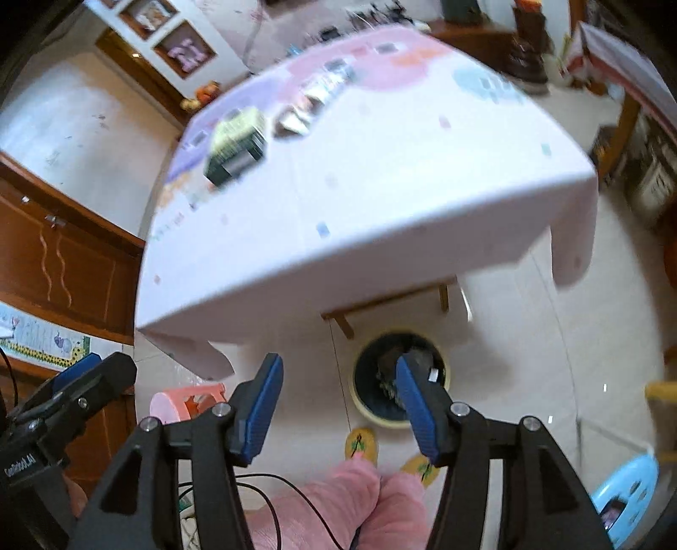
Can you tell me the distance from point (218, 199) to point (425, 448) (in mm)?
360

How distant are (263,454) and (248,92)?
1174 mm

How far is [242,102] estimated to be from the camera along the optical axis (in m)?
0.436

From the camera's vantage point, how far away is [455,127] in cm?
21.8

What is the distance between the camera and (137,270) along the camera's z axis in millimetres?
1619

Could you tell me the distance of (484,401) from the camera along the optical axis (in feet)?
2.115

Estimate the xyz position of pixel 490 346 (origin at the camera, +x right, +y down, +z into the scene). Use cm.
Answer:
(46.4, 17.3, 69.0)

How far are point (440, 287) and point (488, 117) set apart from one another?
0.529 m

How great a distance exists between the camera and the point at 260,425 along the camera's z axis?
0.252ft

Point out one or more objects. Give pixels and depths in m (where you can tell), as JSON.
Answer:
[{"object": "bin", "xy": [368, 413], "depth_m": 0.546}, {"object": "light blue stool", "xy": [626, 487]}, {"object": "wooden cabinet", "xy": [64, 262]}, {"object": "box", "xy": [237, 148], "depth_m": 0.293}, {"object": "packet", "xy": [309, 106], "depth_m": 0.289}]

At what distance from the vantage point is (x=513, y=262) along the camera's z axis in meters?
0.288

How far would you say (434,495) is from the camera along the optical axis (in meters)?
0.586

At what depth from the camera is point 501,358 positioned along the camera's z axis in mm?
666

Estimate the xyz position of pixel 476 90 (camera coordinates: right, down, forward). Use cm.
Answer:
(17.7, -25.9, 22.6)

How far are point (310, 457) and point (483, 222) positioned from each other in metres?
0.898

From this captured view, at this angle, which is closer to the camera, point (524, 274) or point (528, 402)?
point (528, 402)

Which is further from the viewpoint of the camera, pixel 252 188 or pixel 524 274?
pixel 524 274
